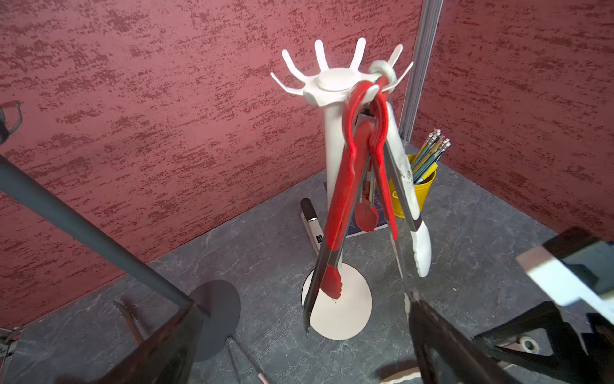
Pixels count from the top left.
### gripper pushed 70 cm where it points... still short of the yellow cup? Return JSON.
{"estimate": false}

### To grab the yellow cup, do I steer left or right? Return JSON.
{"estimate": "right"}

